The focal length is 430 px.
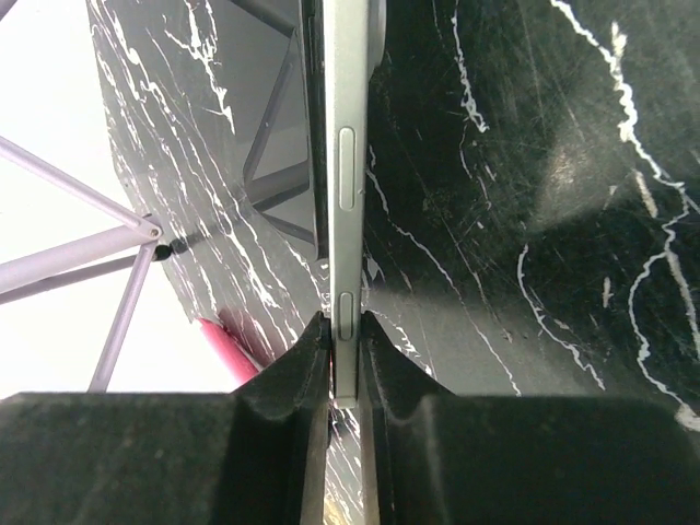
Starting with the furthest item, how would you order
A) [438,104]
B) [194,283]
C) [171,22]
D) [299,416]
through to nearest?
1. [194,283]
2. [171,22]
3. [438,104]
4. [299,416]

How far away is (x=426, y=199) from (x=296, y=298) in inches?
5.39

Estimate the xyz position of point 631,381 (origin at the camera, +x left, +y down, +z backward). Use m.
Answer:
(-0.066, 0.027, -0.099)

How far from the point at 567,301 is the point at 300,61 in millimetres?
111

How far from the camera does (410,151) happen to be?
0.13 metres

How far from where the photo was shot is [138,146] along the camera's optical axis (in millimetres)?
444

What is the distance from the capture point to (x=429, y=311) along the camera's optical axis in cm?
15.1

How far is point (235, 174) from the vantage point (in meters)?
0.25

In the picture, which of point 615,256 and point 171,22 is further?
point 171,22

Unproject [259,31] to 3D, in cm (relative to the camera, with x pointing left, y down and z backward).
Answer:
(3.4, -8.7, -15.8)

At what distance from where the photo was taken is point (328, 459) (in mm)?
333

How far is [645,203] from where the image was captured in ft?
0.27

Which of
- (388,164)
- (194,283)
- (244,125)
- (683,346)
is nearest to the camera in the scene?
(683,346)

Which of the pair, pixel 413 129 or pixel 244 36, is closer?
pixel 413 129

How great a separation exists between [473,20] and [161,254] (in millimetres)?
502

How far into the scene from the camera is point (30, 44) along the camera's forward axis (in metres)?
0.42

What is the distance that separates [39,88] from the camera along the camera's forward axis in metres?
0.46

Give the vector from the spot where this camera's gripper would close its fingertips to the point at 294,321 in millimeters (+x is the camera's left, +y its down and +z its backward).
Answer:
(33, 14, -118)

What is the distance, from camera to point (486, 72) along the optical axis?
9.8 centimetres

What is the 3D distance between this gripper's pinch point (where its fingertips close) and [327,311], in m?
0.07

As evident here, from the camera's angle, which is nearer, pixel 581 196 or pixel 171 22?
pixel 581 196

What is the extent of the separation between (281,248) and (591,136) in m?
0.18

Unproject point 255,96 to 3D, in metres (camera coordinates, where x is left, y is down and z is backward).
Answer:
(0.041, -0.074, -0.185)

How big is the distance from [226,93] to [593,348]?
19.8 cm

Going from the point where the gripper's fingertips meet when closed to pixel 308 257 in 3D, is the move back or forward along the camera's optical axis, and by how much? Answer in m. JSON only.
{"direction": "forward", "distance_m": 0.064}

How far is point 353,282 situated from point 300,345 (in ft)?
0.07

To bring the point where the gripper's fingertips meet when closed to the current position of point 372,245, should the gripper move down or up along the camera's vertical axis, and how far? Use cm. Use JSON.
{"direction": "up", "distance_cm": 2.8}
